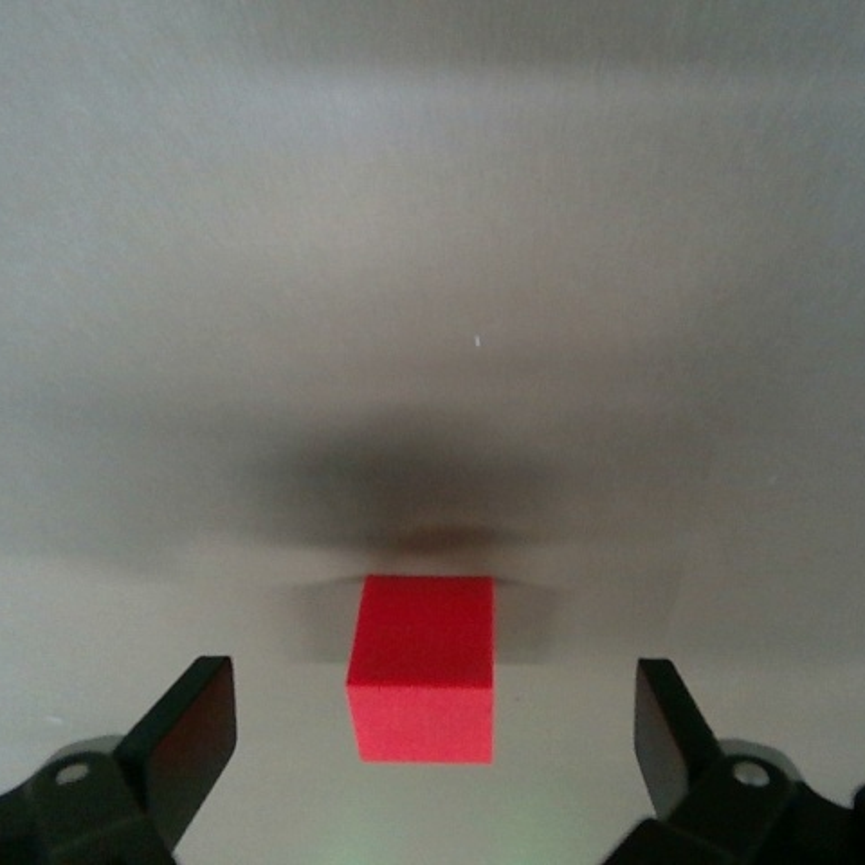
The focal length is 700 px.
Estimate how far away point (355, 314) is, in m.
0.143
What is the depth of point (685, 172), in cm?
12.3
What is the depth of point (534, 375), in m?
0.150
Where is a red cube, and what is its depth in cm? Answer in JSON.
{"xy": [420, 680], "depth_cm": 17.4}
